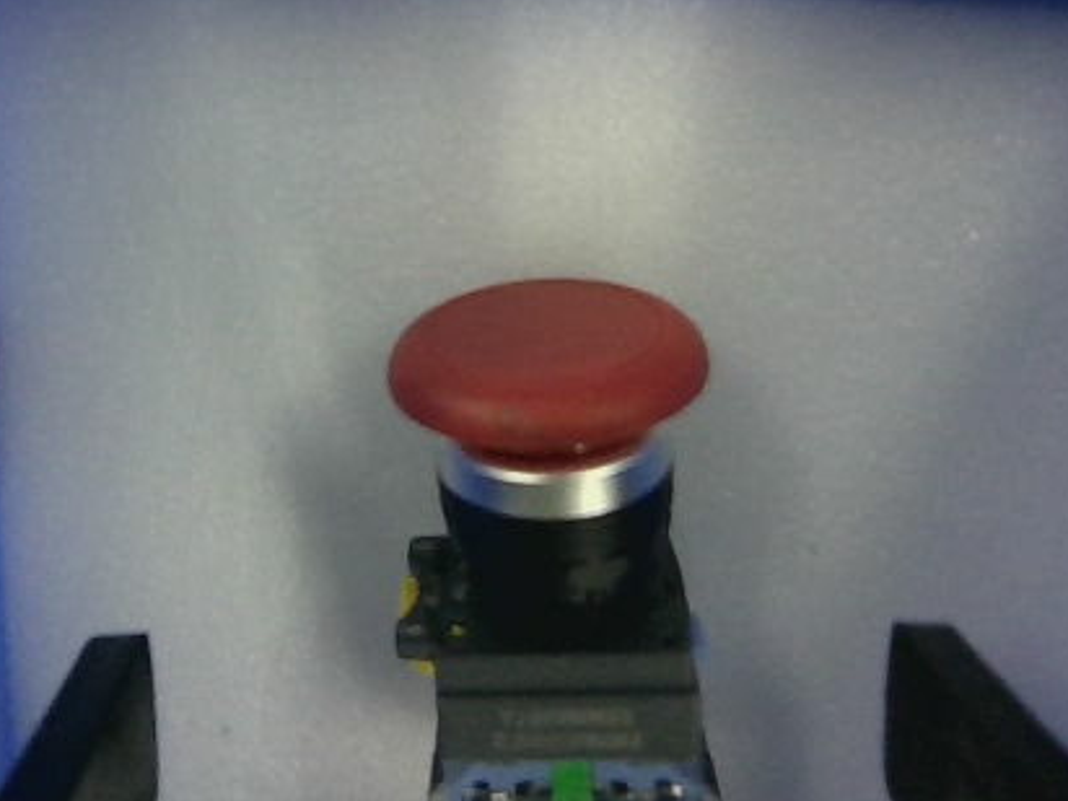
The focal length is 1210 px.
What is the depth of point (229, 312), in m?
0.173
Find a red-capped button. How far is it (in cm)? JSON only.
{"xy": [550, 374], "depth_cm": 14.2}
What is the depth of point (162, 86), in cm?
16.5
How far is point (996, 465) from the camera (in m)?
0.170
